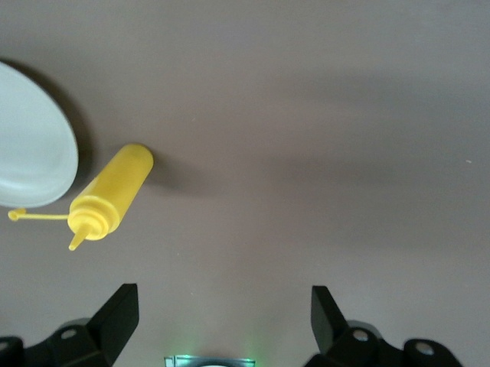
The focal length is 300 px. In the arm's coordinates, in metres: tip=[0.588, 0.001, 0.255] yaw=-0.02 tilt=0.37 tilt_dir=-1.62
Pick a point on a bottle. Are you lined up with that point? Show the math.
Bottle: at (99, 208)
Going straight down, the gripper lands at: (238, 139)
Gap right in the picture ≈ -0.124 m
Gap up in the picture ≈ -0.013 m
Picture right, in the arm's axes = (cos(yaw), sin(yaw)) = (cos(-0.02), sin(-0.02)) = (1.000, -0.020)
Picture up, in the arm's axes = (-sin(yaw), cos(yaw)) = (0.020, 1.000)
Move = gap right × picture right + gap up × picture up = -0.124 × (1.000, -0.020) + (-0.013) × (0.020, 1.000) = (-0.124, -0.011) m
Target = tip + move = (0.588, 0.001) + (-0.124, -0.011) = (0.464, -0.010) m
Length of the move = √((-0.124)² + (-0.011)²) = 0.124 m
Lined up (within 0.02 m)? 0.124 ≥ 0.02, so no
